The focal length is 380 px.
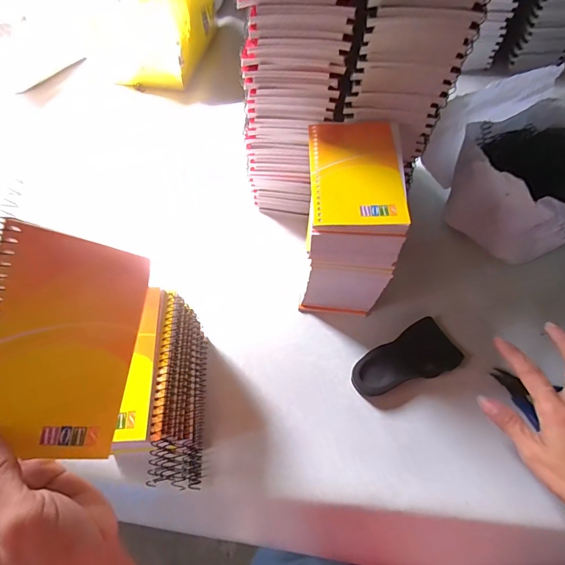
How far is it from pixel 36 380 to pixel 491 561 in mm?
459

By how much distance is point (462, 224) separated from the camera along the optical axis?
19.25 inches

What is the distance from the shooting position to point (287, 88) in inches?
14.75

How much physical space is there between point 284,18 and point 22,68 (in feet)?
2.112

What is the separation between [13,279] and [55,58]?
715 millimetres

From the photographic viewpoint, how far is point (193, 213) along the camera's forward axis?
22.16 inches

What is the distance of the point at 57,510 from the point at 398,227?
302 millimetres

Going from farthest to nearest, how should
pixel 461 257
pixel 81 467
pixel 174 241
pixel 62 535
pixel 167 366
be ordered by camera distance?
pixel 174 241
pixel 461 257
pixel 81 467
pixel 167 366
pixel 62 535

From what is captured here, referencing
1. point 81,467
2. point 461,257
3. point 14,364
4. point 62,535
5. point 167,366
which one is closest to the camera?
point 62,535

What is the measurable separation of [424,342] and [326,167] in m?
0.218

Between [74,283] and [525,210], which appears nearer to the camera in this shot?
[74,283]

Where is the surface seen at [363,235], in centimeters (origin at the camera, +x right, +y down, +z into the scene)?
(7.0, -4.0, 33.3)

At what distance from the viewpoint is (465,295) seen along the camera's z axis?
0.463 m

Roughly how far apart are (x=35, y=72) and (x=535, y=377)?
0.902 meters

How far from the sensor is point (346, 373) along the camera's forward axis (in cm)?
41.1

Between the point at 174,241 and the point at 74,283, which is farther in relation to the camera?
the point at 174,241

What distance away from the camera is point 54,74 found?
69.3 cm

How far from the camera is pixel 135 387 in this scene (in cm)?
28.4

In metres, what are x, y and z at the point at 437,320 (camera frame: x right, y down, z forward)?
(0.178, 0.045, 0.440)

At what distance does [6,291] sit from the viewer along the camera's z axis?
0.644 feet

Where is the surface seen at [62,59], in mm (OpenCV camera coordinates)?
(-413, -416, 710)

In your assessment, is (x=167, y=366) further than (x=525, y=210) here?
No

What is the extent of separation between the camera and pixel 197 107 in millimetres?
645
